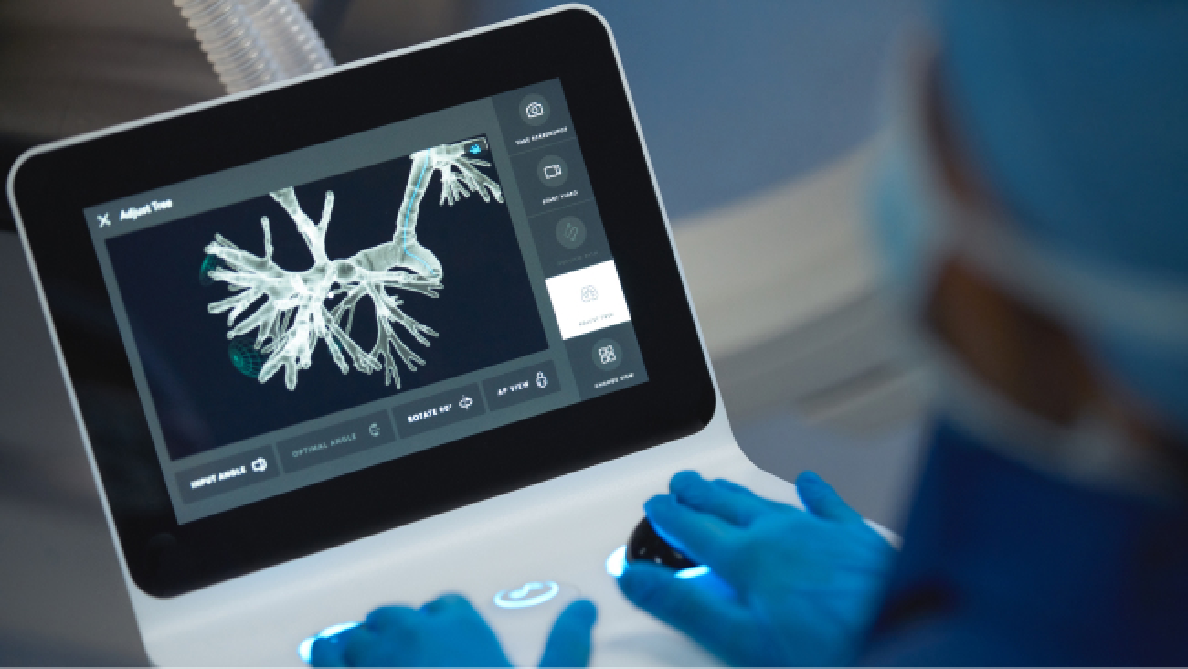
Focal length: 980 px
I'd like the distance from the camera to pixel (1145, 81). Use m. 0.317 m.
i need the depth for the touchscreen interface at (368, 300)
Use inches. 22.1 in.
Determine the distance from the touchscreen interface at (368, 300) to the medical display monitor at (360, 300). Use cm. 0.4 cm.
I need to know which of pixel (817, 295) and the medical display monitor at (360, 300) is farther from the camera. Pixel (817, 295).
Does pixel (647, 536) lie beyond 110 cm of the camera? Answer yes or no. No.
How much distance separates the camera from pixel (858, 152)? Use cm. 80.1 cm.
